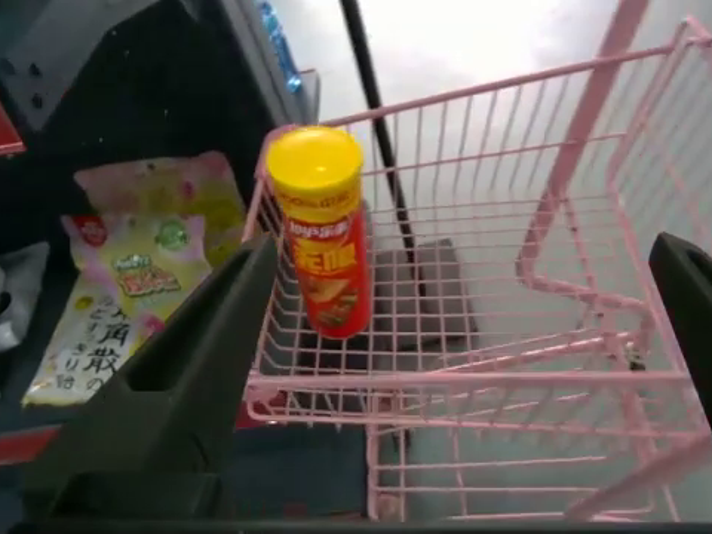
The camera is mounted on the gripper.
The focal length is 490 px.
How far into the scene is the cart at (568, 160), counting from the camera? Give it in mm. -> 626 millimeters
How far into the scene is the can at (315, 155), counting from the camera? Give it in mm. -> 353 millimeters
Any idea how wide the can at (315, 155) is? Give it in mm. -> 64 millimeters
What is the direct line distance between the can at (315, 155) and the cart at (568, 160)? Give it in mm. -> 386 millimeters
